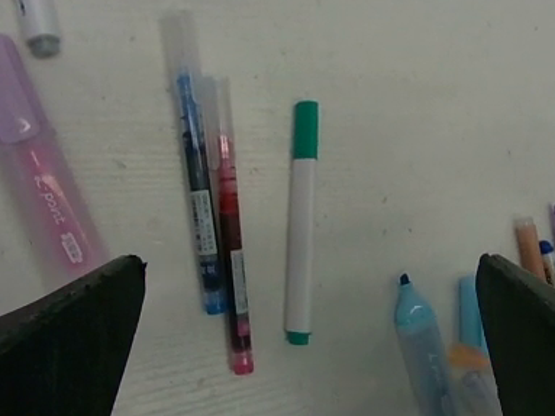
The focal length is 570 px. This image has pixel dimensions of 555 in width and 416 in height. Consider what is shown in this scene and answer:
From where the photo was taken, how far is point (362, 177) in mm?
308

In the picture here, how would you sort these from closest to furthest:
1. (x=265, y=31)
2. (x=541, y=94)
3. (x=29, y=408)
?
(x=29, y=408), (x=265, y=31), (x=541, y=94)

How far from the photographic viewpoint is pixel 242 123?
0.283 meters

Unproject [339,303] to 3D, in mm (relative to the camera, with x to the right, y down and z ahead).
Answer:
(33, 50, 301)

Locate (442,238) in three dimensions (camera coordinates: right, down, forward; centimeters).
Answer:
(9.8, 1.8, 32.7)

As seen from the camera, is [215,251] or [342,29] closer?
[215,251]

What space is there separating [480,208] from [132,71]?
21.5 centimetres

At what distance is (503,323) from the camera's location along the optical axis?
0.122 m

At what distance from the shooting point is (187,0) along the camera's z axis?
0.273 meters

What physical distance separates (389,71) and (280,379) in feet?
0.579

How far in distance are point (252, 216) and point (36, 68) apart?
0.115 meters

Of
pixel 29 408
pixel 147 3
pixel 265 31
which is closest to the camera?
pixel 29 408

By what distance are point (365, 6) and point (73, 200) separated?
186 millimetres

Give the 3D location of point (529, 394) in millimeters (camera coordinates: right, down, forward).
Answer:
(49, 37, 107)

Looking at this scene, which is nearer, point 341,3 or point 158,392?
point 158,392

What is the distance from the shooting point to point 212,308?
0.269m

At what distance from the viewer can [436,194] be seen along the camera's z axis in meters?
0.327

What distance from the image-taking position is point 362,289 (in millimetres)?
306

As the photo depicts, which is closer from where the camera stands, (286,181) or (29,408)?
(29,408)

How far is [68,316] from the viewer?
0.113m

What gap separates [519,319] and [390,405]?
0.710ft

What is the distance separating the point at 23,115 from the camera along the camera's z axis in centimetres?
23.3

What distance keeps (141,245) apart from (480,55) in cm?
23.5
